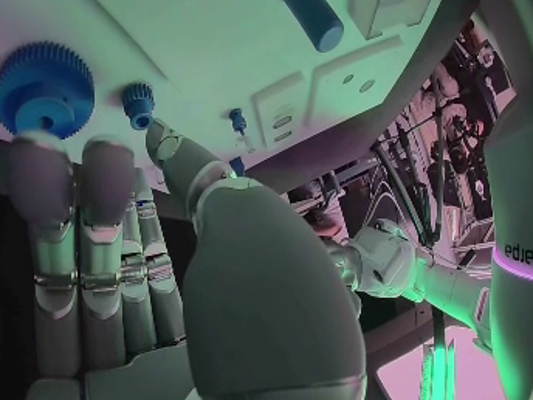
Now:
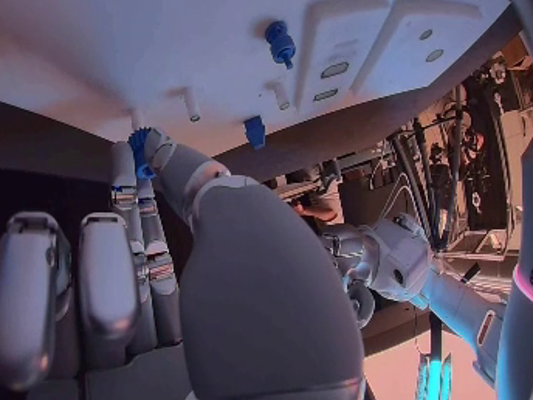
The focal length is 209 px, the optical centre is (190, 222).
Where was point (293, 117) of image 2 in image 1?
[265, 153]
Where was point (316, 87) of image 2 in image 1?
[273, 134]
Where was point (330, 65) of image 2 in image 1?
[277, 121]
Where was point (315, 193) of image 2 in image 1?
[318, 209]
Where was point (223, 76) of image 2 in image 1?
[208, 141]
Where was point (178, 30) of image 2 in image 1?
[179, 125]
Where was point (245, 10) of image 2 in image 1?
[214, 109]
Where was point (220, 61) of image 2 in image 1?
[205, 134]
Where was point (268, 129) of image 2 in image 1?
[247, 165]
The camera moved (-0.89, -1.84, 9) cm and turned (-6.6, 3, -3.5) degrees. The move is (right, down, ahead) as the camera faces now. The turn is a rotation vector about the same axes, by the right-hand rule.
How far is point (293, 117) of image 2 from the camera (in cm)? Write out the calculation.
Same point in image 1: (265, 153)
Lens distortion: too large to triangulate
Depth: about 21.3 cm
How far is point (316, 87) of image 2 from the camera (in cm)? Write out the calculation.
Same point in image 1: (273, 134)
Lens distortion: too large to triangulate
Depth: about 14.3 cm
